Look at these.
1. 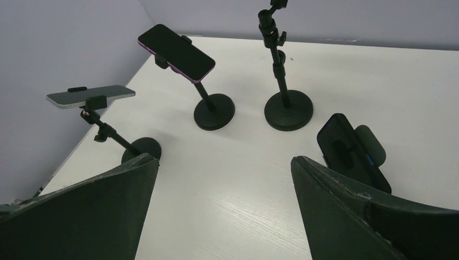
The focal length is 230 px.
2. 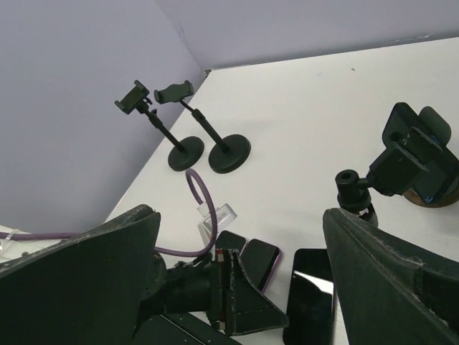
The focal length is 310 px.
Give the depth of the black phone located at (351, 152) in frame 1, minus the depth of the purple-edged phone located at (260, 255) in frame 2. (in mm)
-190 mm
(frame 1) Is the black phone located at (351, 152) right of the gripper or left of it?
Right
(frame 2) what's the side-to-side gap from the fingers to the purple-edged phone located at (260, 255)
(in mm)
Right: 29 mm
